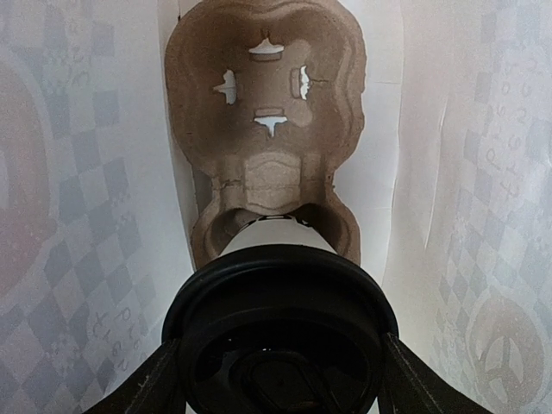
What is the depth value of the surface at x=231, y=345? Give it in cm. 7.4cm
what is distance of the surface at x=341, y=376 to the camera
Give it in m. 0.076m
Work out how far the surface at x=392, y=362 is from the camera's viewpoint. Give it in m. 0.072m
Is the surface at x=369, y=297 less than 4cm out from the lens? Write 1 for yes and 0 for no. 0
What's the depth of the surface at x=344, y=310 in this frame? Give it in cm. 7.7cm
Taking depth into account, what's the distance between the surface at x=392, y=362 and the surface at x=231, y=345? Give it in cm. 4.6cm
